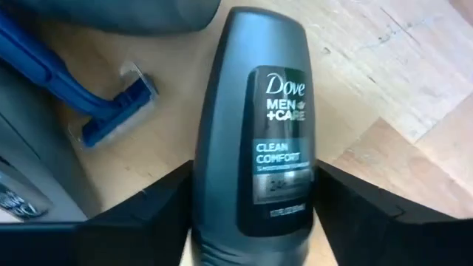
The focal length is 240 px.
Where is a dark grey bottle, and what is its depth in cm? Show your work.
Position in the image: (253, 174)
Edges: (198, 135), (313, 139)
Size in pixels = √((313 - 198)² + (139 - 135)²) = 115 px
True size ≈ 4.0 cm
Depth = focal length · true size / size in pixels = 240 · 4.0 / 115 = 8.3 cm
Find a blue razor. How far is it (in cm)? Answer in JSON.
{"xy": [25, 52], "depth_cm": 7.7}
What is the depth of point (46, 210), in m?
0.098
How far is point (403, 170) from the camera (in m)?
0.106
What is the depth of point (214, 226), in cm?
7.8
